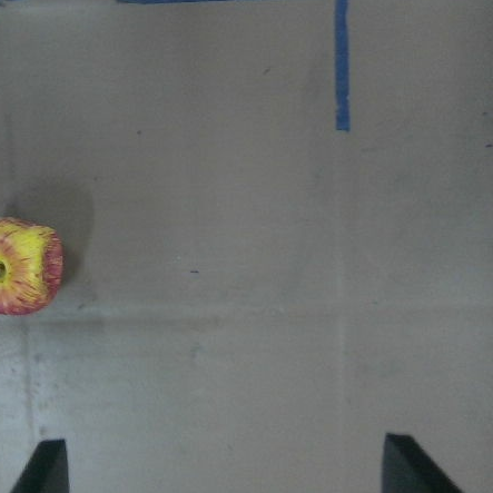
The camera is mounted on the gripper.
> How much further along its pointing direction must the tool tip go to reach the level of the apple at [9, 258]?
6.9 inches ahead.
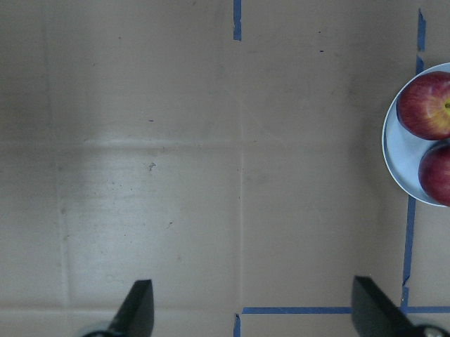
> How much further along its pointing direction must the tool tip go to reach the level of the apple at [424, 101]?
8.2 inches ahead.
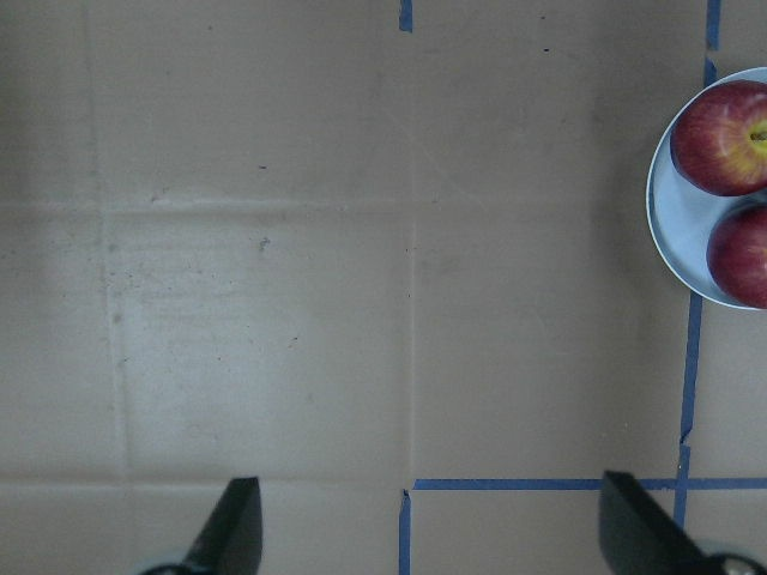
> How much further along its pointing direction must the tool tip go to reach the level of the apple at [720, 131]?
8.7 inches ahead.
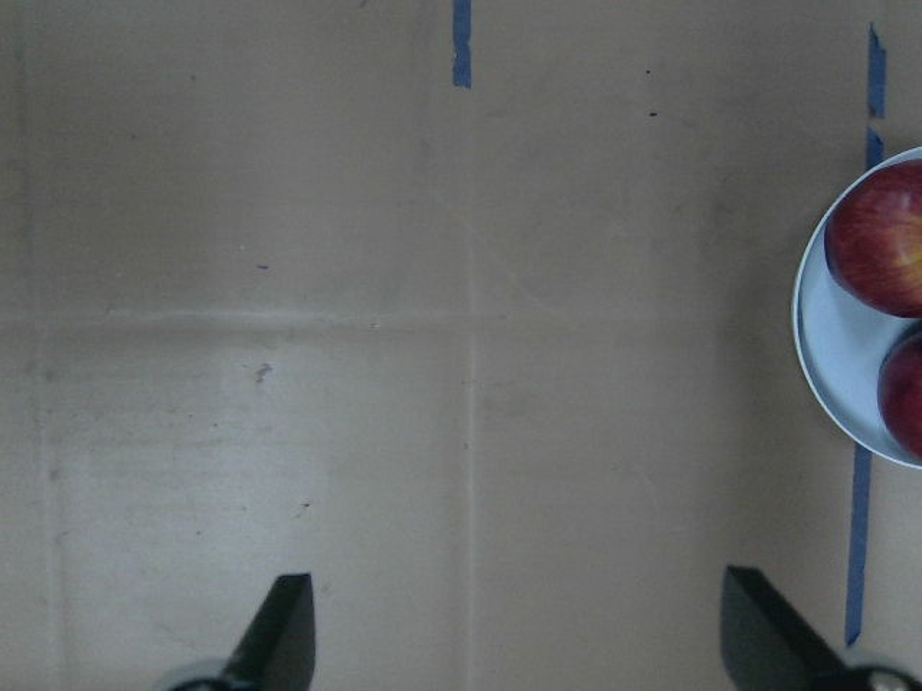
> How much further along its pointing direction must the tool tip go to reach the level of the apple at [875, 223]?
6.7 inches ahead.
